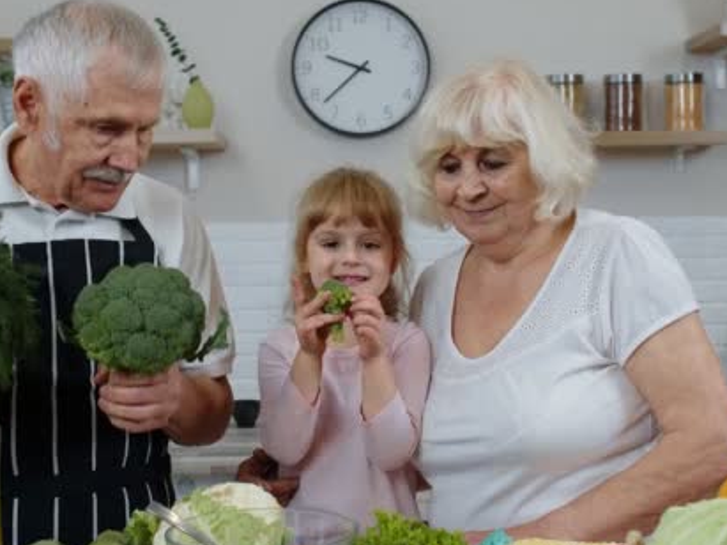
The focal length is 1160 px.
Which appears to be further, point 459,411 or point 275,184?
point 275,184

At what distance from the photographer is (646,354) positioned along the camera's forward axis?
1751mm

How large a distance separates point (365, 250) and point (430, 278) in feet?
0.44

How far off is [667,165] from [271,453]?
8.00ft

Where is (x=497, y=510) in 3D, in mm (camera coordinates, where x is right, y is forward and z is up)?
(214, 1859, -380)

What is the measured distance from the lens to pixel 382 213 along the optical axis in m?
2.15

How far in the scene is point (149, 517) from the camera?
145 centimetres

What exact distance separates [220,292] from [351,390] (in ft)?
1.03

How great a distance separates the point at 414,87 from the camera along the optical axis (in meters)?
3.95

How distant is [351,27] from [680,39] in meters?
1.14

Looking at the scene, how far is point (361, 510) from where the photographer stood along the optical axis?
2.00 meters

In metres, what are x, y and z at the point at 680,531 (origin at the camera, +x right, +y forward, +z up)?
(0.32, 1.18, -0.26)

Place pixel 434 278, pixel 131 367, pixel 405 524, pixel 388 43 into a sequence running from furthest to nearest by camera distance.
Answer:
pixel 388 43
pixel 434 278
pixel 131 367
pixel 405 524

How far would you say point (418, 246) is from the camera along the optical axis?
399 cm

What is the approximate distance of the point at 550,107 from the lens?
1874 mm

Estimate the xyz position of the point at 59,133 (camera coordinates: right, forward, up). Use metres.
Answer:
(-0.47, 1.78, 0.21)

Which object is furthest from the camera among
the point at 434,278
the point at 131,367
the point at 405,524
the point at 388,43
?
the point at 388,43

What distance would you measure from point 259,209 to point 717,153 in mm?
1605

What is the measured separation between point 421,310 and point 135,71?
682 millimetres

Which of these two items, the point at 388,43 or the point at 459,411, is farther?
the point at 388,43

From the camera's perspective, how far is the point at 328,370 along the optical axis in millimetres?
2097

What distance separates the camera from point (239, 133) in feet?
13.0

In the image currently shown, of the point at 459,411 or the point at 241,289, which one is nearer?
the point at 459,411
